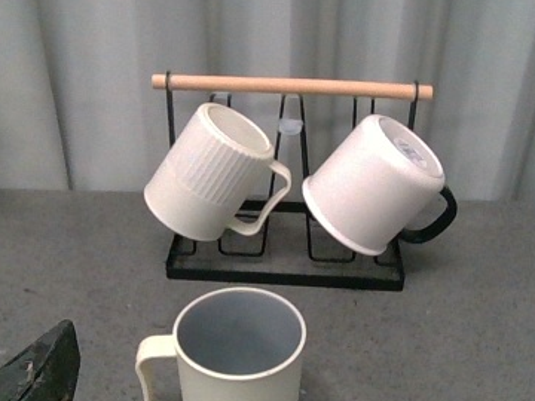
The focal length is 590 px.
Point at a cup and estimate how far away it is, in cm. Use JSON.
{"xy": [235, 377], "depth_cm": 34.0}
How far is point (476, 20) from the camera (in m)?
0.629
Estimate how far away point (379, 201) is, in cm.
47.6
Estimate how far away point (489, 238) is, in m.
0.639
